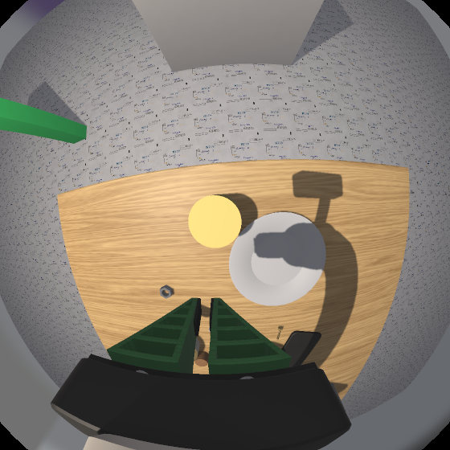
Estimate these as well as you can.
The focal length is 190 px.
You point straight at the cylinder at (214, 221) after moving 3 millimetres right and 37 millimetres up.
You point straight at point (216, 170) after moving 4 millimetres right and 99 millimetres up.
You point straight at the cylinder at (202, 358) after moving 30 millimetres left and 240 millimetres down.
